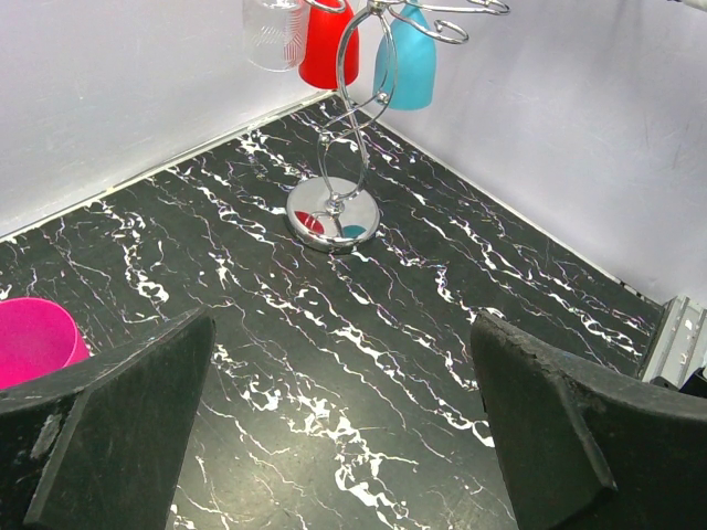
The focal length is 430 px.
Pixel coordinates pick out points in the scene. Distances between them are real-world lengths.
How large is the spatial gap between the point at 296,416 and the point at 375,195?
1.264 ft

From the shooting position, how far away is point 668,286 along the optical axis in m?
0.696

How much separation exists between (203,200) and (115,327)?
229 millimetres

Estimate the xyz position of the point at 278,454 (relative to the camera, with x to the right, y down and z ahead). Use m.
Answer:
(-0.068, 0.192, 0.443)

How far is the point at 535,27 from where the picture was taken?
633 millimetres

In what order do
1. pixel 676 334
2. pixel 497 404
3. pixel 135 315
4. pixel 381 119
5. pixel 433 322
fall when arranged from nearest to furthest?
1. pixel 497 404
2. pixel 135 315
3. pixel 433 322
4. pixel 676 334
5. pixel 381 119

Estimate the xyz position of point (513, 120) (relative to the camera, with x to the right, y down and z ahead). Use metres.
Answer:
(0.281, -0.246, 0.723)

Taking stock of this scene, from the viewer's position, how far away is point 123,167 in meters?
0.637

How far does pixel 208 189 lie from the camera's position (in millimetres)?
656

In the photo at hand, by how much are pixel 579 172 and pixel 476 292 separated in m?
0.272

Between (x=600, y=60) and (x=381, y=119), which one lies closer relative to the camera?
(x=600, y=60)

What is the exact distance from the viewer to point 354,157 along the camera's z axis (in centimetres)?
76.8

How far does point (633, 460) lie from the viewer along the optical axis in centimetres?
6.5

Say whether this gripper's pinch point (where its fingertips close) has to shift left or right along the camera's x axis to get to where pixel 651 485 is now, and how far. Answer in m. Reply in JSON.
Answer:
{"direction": "right", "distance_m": 0.047}

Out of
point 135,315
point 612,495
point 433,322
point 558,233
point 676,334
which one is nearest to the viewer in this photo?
point 612,495

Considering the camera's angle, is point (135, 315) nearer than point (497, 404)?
No

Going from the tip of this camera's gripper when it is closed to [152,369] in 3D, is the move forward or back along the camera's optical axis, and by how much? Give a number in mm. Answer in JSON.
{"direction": "back", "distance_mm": 45}

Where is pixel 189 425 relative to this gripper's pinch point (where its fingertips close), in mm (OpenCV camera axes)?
(-45, 28, -20)

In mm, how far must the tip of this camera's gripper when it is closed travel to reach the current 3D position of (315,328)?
398

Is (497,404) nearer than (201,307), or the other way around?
(497,404)

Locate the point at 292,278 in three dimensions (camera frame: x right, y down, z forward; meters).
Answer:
(-0.072, 0.015, 0.582)

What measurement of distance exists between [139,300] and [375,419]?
0.312m

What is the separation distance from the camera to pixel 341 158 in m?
0.760

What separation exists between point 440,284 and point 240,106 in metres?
0.464

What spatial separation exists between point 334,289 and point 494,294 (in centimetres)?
23.7

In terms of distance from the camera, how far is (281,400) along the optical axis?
1.569ft

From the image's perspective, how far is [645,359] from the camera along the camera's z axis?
60.8 centimetres
